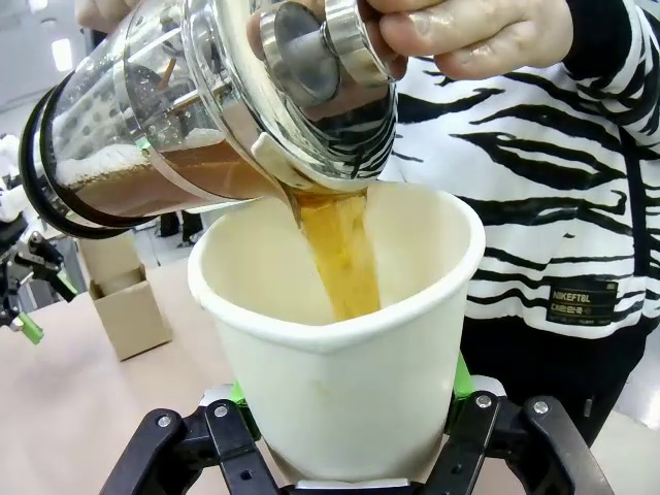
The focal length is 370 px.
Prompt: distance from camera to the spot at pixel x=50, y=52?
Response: Roughly 285.8 cm from the viewpoint.

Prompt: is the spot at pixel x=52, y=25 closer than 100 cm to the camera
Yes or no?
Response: no

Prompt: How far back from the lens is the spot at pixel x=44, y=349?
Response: That's 48.7 cm.

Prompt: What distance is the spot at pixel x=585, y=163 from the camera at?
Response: Roughly 24.7 cm from the viewpoint.

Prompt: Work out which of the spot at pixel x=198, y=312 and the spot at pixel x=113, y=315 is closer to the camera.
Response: The nearer one is the spot at pixel x=113, y=315.

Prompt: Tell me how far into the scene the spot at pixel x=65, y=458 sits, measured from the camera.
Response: Close to 27.0 cm.

